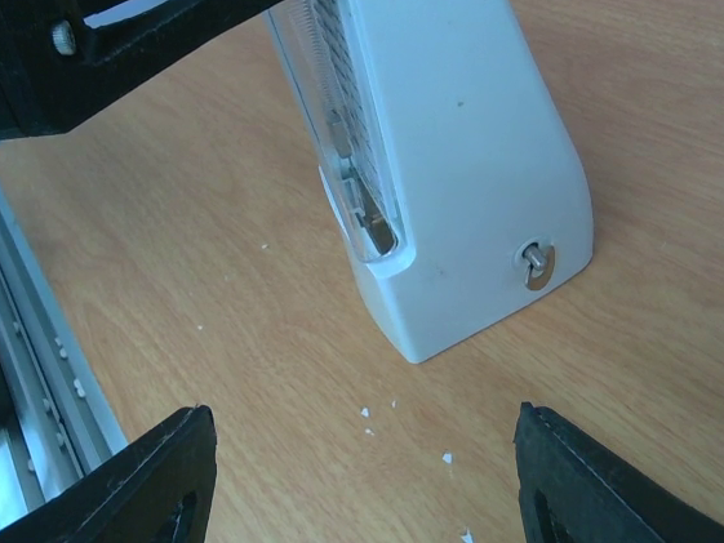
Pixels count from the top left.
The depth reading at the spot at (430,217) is 0.183 m.
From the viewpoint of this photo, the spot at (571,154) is 0.187 m away.
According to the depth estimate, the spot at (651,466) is 0.190 m from the camera.
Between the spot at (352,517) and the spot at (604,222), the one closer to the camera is the spot at (352,517).
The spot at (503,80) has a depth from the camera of 0.160 m.
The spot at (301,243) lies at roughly 0.305 m from the camera.
